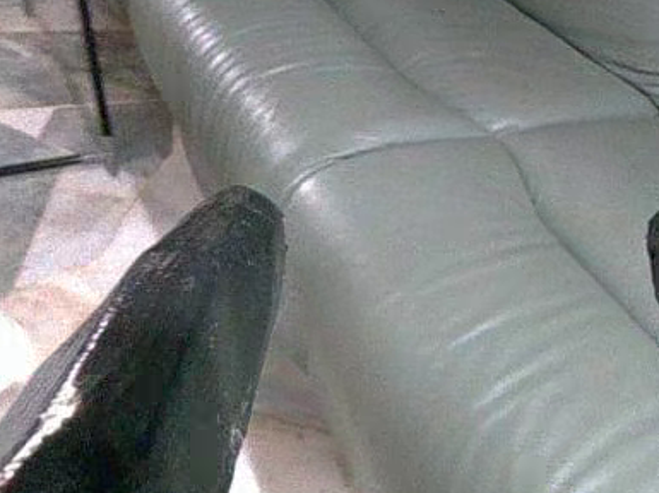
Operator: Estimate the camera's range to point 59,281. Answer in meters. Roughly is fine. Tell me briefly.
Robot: Close to 1.05 m.
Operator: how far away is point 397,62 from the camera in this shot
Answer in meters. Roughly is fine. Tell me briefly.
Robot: Depth: 0.80 m.
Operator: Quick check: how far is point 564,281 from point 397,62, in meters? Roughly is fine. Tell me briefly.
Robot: Somewhere around 0.36 m.
